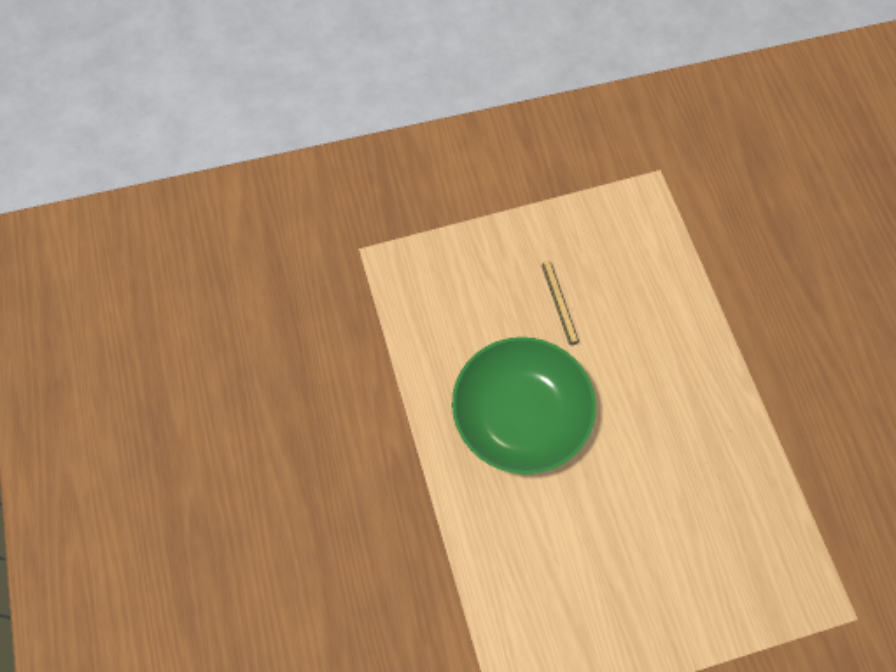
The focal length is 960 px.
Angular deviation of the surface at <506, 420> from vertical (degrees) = 90
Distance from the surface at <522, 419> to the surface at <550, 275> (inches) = 5
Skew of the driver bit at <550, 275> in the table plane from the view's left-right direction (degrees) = 75
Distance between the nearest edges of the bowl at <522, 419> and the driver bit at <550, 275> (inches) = 1
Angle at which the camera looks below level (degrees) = 68
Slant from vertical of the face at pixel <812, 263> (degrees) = 90
